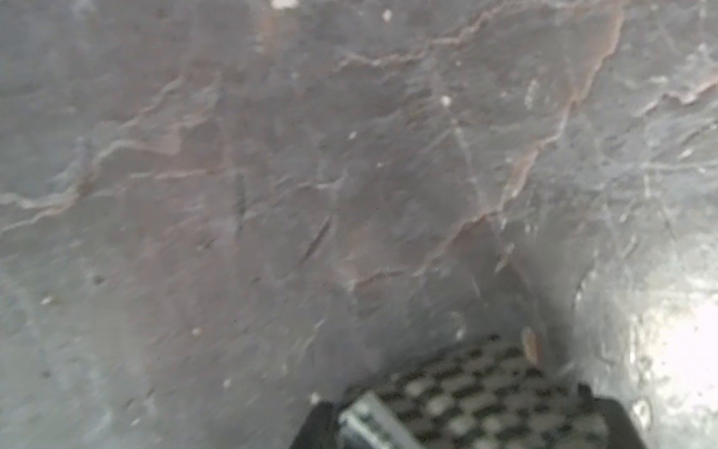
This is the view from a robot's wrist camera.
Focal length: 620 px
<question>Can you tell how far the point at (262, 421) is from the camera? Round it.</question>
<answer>The camera is 5 in from the point at (262, 421).</answer>
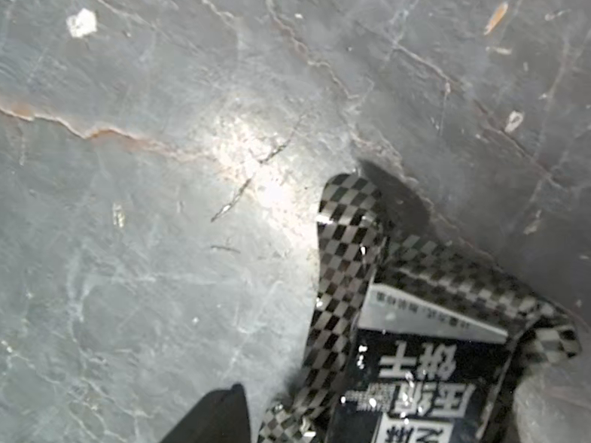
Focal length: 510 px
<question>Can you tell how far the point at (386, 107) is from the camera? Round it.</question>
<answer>The camera is 4 in from the point at (386, 107).</answer>
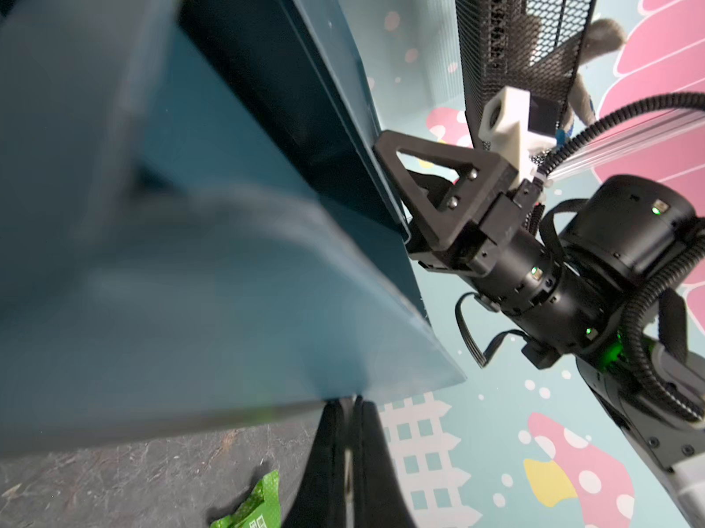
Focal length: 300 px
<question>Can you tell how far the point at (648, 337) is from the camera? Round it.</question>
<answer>The camera is 8 in from the point at (648, 337).</answer>
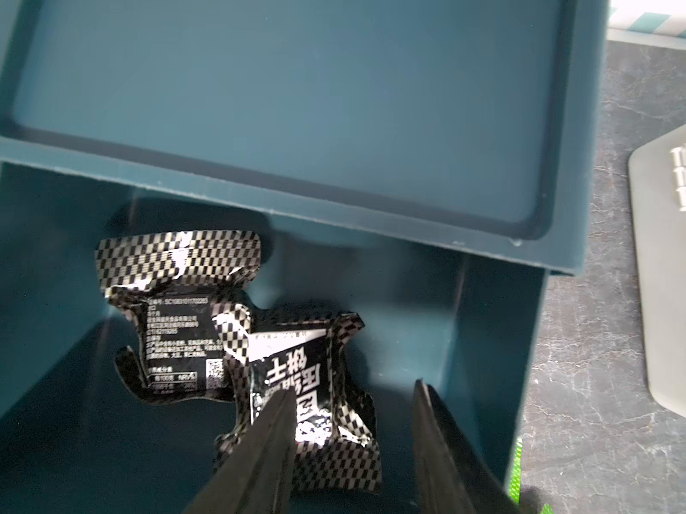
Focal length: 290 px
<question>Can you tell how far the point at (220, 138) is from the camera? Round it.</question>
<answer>The camera is 3 in from the point at (220, 138).</answer>
